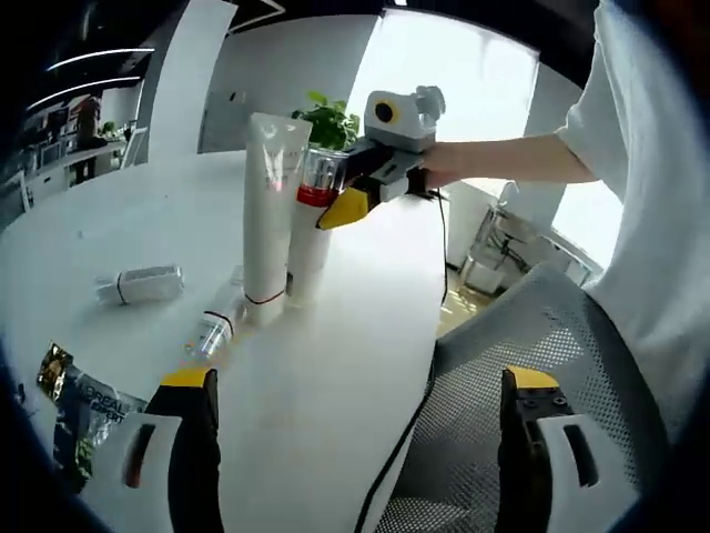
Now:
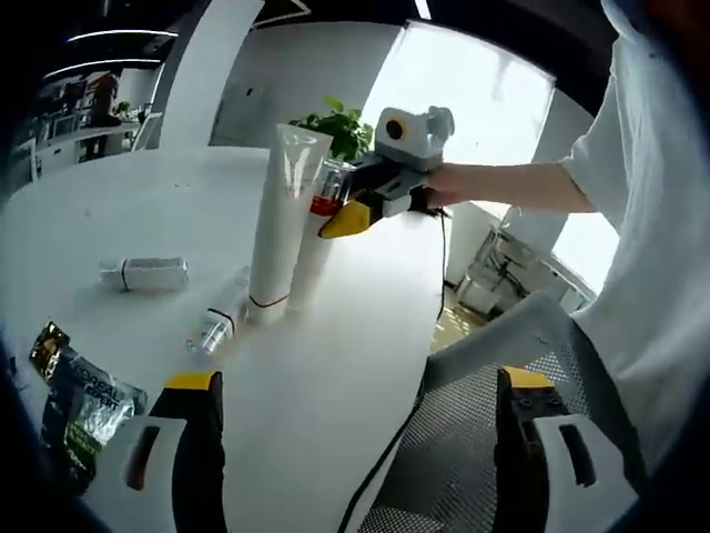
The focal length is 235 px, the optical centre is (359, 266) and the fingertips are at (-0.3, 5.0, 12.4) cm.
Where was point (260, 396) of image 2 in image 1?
[263, 396]
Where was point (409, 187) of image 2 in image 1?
[405, 168]
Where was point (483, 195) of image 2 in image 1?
[480, 172]
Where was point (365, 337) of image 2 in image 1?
[369, 326]
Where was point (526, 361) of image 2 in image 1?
[538, 337]
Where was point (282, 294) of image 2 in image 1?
[278, 290]
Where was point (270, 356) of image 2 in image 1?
[271, 355]
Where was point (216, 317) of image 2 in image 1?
[213, 319]
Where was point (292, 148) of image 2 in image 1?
[270, 138]
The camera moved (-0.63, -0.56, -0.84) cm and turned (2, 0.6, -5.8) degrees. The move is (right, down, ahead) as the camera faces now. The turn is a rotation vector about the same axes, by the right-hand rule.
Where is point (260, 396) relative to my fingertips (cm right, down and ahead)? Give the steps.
In image 1: (263, 396)
Lens distortion: too large to triangulate
Depth: about 15.8 cm
Right of the camera: about -8.1 cm
Down from the camera: about 10.6 cm
Offset = (right, down, depth) - fingertips = (-8.1, 10.6, 15.8) - (-0.3, 5.0, 12.4) = (-7.8, 5.6, 3.4) cm
Between the fingers? no
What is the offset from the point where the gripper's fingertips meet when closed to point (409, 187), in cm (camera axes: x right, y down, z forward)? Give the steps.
In image 1: (405, 168)
Lens distortion: small
Without the rotation = (405, 168) rotated by (-2, -0.6, 5.8) degrees = (411, 183)
Disparity in y = 183 - 187 = -4 px, too small to triangulate
Depth: about 23.2 cm
Right of the camera: about 5.2 cm
Down from the camera: about -8.3 cm
Offset = (right, down, depth) - fingertips = (5.2, -8.3, 23.2) - (-0.3, 5.0, 12.4) = (5.5, -13.3, 10.8) cm
Between the fingers? no
